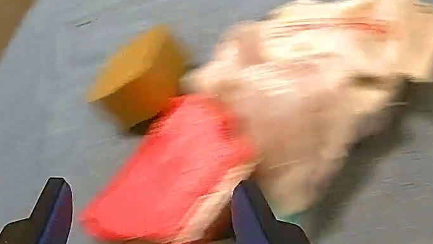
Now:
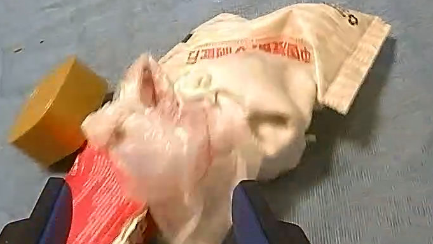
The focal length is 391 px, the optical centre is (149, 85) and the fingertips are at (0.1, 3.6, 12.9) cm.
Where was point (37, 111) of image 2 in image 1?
[127, 72]
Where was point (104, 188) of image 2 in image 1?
[199, 144]
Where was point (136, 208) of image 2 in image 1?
[234, 164]
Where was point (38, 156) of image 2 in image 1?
[120, 116]
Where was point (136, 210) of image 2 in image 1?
[234, 166]
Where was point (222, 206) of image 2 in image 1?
[312, 165]
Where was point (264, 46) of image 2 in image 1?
[348, 25]
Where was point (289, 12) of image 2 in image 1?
out of view
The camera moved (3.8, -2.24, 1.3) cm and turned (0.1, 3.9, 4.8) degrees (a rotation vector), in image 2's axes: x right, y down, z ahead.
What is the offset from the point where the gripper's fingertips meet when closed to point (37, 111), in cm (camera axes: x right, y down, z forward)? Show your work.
Match in image 1: (127, 72)
Lens distortion: small
Corrected for the turn = (127, 72) rotated by (-0.1, -3.9, -4.8) degrees = (99, 76)
Shift in x = 99 - 37 = 62 px
Pixels from centre = 99 - 149 = -50 px
Depth = (focal length * move right - pixels from centre * move ahead) / shift = (391 * 3.8 - (-50) * 1.3) / 62 = (1485.8 - (-65)) / 62 = 1550.8 / 62 = 25.0 cm
Right of the camera ~ -7.3 cm
Down from the camera ~ 1.7 cm
From the fingertips = (right, down, depth) - fingertips = (-7.3, 1.7, 25.0) - (0.1, 3.6, 12.9) = (-7.4, -1.9, 12.1) cm
Would the fingertips close on that exact spot? no
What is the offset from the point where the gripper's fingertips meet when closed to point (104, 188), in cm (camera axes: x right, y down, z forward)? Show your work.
Match in image 1: (199, 144)
Lens distortion: small
Corrected for the turn = (199, 144) rotated by (-0.1, -3.9, -4.8) degrees = (177, 141)
Shift in x = 177 - 104 = 73 px
Pixels from centre = 177 - 149 = 28 px
Depth = (focal length * move right - pixels from centre * move ahead) / shift = (391 * 3.8 - 28 * 1.3) / 73 = (1485.8 - 36.4) / 73 = 1449.4 / 73 = 19.9 cm
Right of the camera ~ -2.4 cm
Down from the camera ~ 5.4 cm
From the fingertips = (right, down, depth) - fingertips = (-2.4, 5.4, 19.9) - (0.1, 3.6, 12.9) = (-2.5, 1.8, 7.0) cm
Would the fingertips close on that exact spot? no
